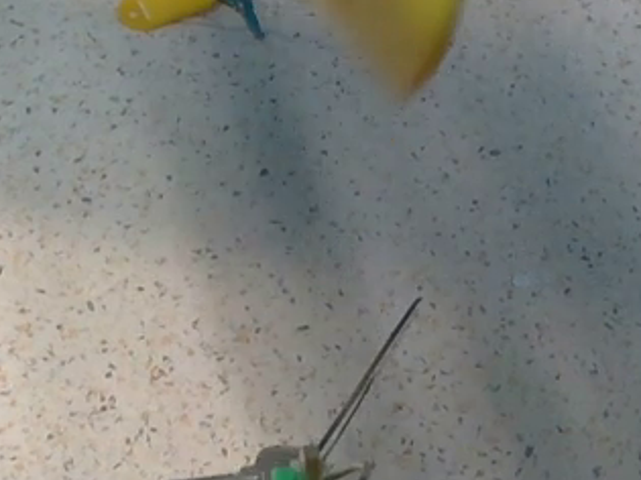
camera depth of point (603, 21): 415 millimeters
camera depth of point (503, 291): 329 millimeters
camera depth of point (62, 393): 283 millimeters
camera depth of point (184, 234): 323 millimeters
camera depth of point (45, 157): 332 millimeters
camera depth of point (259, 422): 288 millimeters
